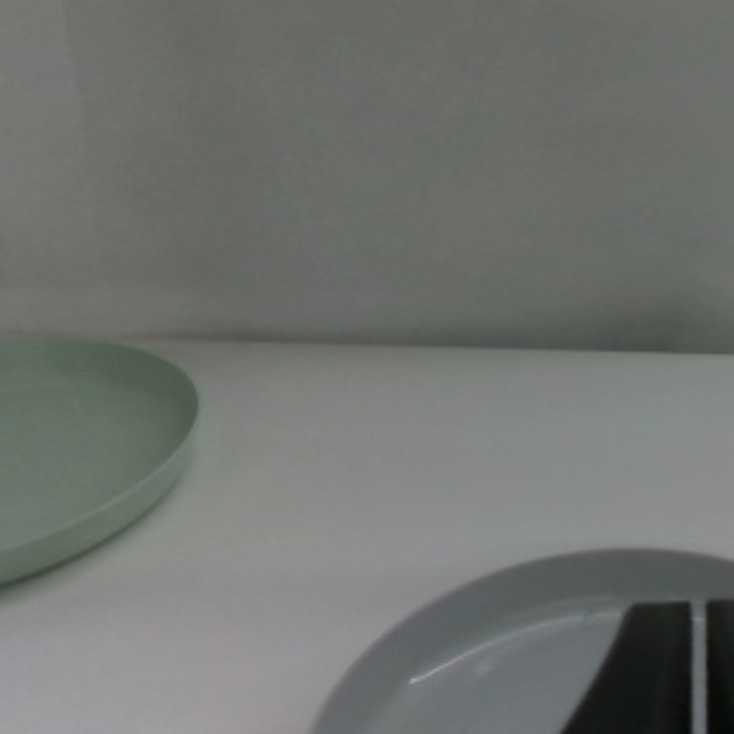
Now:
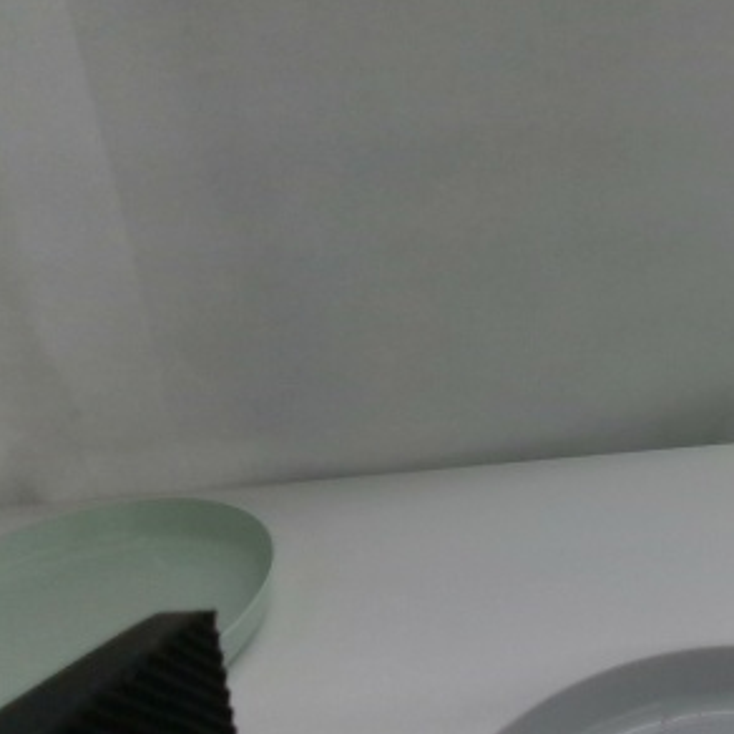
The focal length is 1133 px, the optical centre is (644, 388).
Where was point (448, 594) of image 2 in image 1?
[377, 470]
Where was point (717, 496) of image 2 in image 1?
[660, 403]
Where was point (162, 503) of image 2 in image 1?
[84, 345]
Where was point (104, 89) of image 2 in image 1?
out of view
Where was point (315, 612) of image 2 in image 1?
[237, 472]
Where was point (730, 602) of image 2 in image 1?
[663, 507]
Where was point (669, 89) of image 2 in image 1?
out of view
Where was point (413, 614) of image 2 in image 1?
[339, 486]
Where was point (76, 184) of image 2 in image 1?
out of view
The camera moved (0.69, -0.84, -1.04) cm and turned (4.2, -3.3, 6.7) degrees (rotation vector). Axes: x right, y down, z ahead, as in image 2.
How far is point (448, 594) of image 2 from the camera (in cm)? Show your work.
Match in image 1: (377, 470)
Lens distortion: small
With the camera's turn undone = (377, 470) rotated by (-4.2, 3.3, -6.7) degrees = (459, 579)
Parallax in y = 579 − 594 = -15 px
Pixels from centre = 579 − 388 = 191 px
Depth = (focal length × move down − pixels from centre × move ahead) ÷ parallax = (1133 × (-0.84) − 191 × (-1.04)) ÷ (-15) = (-951.72 − (-198.64)) ÷ (-15) = -753.08 ÷ (-15) = 50.2 cm
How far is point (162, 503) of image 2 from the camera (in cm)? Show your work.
Match in image 1: (84, 345)
Lens distortion: small
With the camera's turn undone = (84, 345) rotated by (-4.2, 3.3, -6.7) degrees = (166, 488)
Parallax in y = 488 − 503 = -15 px
Pixels from centre = 488 − 388 = 100 px
Depth = (focal length × move down − pixels from centre × move ahead) ÷ parallax = (1133 × (-0.84) − 100 × (-1.04)) ÷ (-15) = (-951.72 − (-104)) ÷ (-15) = -847.72 ÷ (-15) = 56.5 cm
